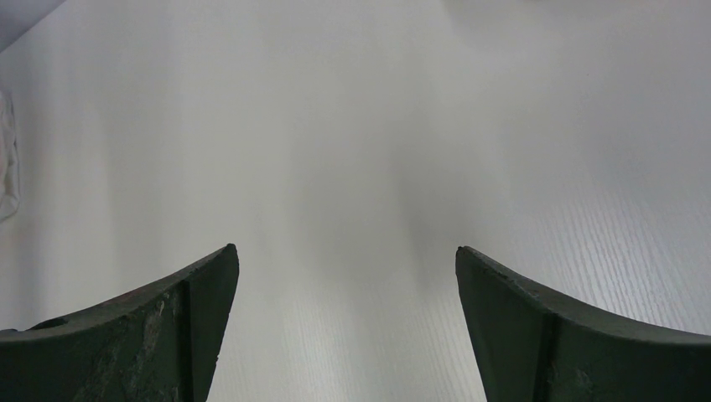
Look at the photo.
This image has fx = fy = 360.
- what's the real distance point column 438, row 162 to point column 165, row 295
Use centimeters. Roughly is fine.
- About 23 cm.
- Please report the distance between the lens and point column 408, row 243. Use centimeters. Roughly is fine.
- About 29 cm.
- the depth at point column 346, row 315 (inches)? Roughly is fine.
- About 12 in.
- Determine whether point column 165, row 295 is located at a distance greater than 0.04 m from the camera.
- Yes.
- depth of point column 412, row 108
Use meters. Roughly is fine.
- About 0.30 m.
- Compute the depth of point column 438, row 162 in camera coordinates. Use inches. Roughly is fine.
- About 11 in.
